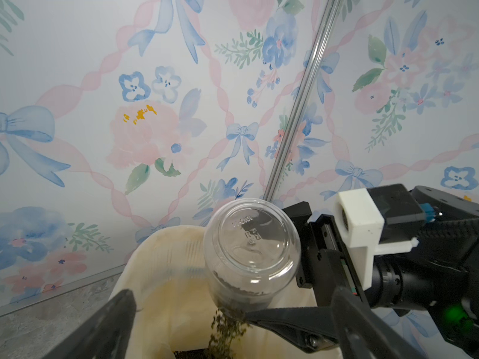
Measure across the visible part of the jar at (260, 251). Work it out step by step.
Physical size ≈ 7.6 cm
Edge pixels: (206, 264), (300, 242)
Size in the image = sqrt((300 - 206)^2 + (264 - 242)^2) = 97 px
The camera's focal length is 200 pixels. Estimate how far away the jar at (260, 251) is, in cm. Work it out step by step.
Distance from the camera = focal length * physical size / size in the image = 200 * 7.6 / 97 = 15.7 cm
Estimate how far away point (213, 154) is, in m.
0.643
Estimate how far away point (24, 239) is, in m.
0.420
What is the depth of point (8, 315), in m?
0.421
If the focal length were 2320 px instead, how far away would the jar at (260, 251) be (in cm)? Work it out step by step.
Distance from the camera = focal length * physical size / size in the image = 2320 * 7.6 / 97 = 181.8 cm
